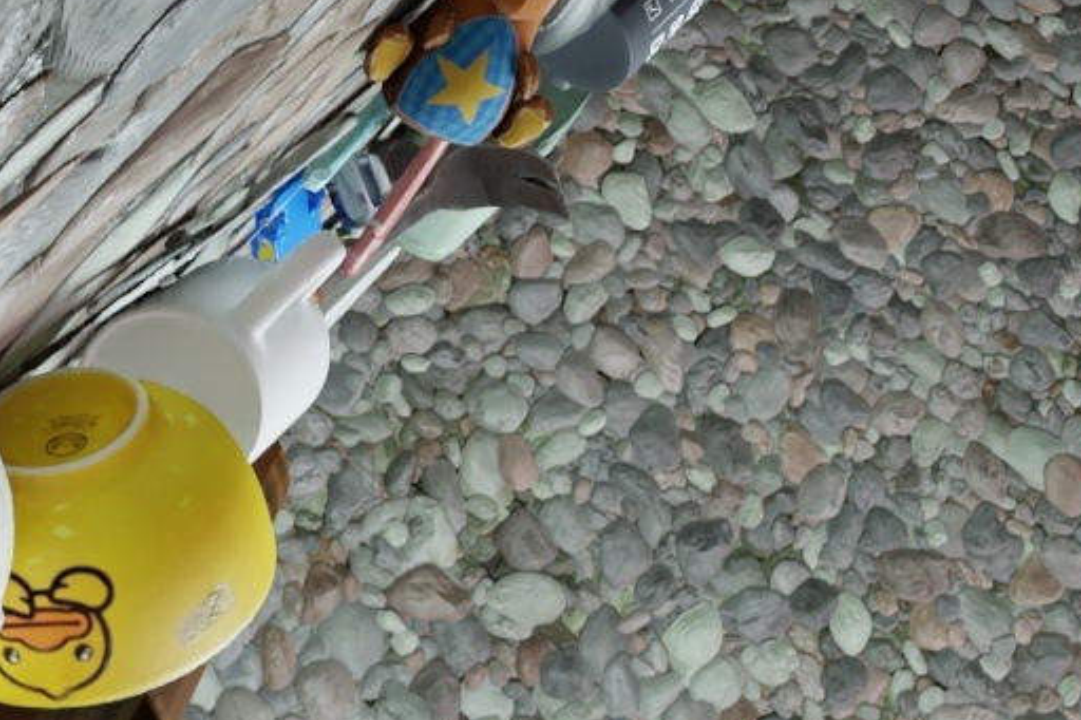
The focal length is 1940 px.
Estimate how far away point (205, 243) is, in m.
0.667
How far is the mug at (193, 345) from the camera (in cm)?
74.2
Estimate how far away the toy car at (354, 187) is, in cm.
85.1
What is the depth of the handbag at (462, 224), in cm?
107.4
